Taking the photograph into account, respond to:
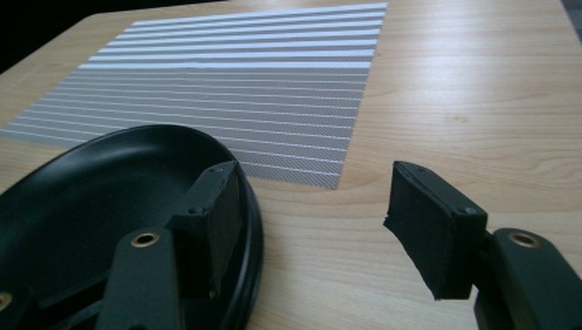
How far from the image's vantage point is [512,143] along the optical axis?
209 millimetres

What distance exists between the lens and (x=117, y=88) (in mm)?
397

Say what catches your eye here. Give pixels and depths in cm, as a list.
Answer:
- placemat (240,76): 34.4 cm

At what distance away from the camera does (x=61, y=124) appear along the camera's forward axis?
1.222 feet

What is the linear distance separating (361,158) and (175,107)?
220 millimetres

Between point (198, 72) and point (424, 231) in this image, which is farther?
point (198, 72)

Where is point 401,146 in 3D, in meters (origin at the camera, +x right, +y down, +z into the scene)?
(0.086, -0.015, 0.229)

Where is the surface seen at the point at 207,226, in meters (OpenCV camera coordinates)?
(-0.020, 0.015, 0.072)

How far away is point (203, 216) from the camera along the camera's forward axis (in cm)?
7.1

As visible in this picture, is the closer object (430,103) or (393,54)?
(430,103)

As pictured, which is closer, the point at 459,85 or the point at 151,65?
the point at 459,85

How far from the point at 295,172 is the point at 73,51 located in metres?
0.528

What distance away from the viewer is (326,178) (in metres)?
0.225

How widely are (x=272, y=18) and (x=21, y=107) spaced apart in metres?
0.387

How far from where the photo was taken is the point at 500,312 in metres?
0.064

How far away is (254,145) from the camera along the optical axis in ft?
0.871

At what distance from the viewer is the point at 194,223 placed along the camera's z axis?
72 millimetres
